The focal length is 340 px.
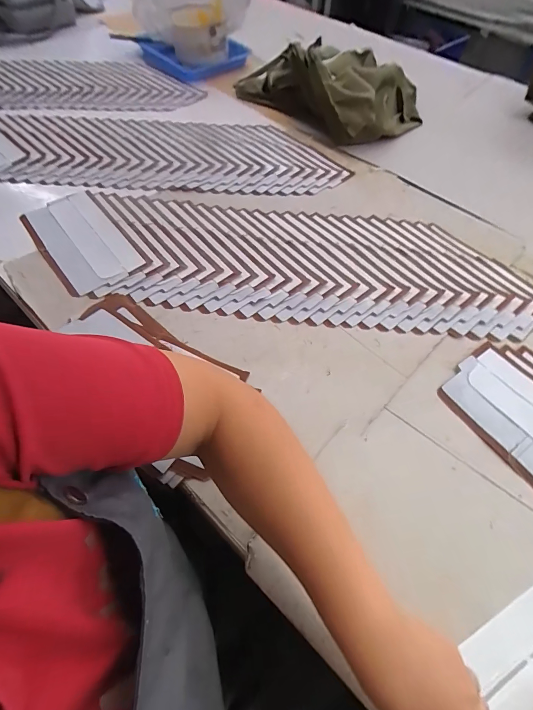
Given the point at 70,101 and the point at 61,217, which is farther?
the point at 70,101

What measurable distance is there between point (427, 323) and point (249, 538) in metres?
0.38

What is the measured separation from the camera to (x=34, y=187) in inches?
25.32

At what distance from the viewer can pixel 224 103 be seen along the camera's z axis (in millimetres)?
843

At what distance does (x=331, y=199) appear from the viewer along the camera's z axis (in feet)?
2.17

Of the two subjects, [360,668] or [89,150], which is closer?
[360,668]

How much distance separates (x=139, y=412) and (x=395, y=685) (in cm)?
24.2

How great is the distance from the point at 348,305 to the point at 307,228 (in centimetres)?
18.3

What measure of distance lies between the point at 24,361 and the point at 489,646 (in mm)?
443

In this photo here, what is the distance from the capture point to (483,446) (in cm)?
41.8

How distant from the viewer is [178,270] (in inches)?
21.14

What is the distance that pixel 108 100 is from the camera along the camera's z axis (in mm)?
810

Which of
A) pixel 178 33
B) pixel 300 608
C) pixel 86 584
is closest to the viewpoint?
pixel 86 584

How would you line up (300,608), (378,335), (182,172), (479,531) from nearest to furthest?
(300,608) < (479,531) < (378,335) < (182,172)

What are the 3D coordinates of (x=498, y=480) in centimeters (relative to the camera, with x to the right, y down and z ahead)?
(26.7, 14.5, 39.7)

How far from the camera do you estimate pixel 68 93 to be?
0.82 m

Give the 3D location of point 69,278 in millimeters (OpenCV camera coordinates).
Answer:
(-303, -119, 532)

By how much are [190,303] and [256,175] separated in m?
0.35

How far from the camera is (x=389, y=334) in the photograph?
0.50 meters

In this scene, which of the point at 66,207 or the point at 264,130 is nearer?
the point at 66,207

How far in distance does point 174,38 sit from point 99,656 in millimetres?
1267

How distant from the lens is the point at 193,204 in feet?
2.09

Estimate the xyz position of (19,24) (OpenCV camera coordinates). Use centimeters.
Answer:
(-68.4, -91.7, 95.5)
